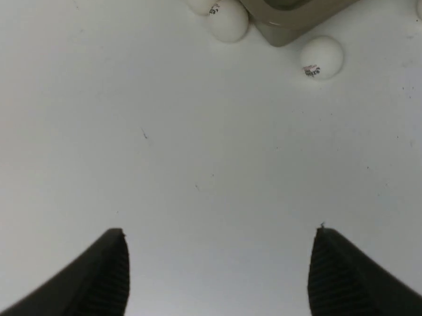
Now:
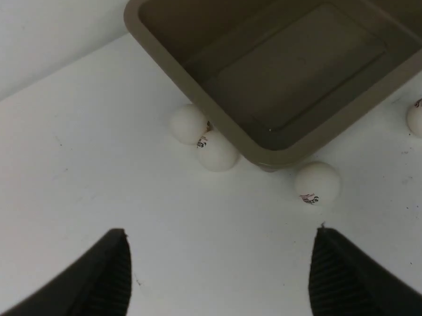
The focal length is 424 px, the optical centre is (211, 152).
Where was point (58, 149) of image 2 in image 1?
[74, 11]
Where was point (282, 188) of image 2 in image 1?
[287, 63]
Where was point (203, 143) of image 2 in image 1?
[215, 10]
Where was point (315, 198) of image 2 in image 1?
[317, 69]
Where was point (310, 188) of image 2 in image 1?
[313, 61]
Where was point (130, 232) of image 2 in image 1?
[141, 92]
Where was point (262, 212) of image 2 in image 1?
[265, 83]
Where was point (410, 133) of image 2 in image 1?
[418, 19]
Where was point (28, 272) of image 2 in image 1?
[46, 120]
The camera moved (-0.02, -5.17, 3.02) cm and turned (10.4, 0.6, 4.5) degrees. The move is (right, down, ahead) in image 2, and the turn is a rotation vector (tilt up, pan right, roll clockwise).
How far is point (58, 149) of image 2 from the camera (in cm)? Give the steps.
Same point in image 1: (74, 11)
Lens distortion: small
With the camera's turn undone = (74, 11) rotated by (-10.4, -0.6, -4.5) degrees = (67, 103)
Shift in y = 103 - 149 = -46 px
Pixels from centre = 103 - 152 = -49 px
Depth = (focal length × move down - pixels from centre × move ahead) / shift = (424 × (-5.17) - (-49) × 3.02) / (-46) = (-2192.08 - (-147.98)) / (-46) = -2044.1 / (-46) = 44.4 cm
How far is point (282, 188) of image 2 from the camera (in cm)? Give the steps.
Same point in image 1: (287, 63)
Lens distortion: small
With the camera's turn undone = (287, 63) rotated by (-10.4, -0.6, -4.5) degrees = (277, 136)
Shift in y = 136 - 188 = -52 px
Pixels from centre = 136 - 152 = -16 px
Depth = (focal length × move down - pixels from centre × move ahead) / shift = (424 × (-5.17) - (-16) × 3.02) / (-52) = (-2192.08 - (-48.32)) / (-52) = -2143.76 / (-52) = 41.2 cm
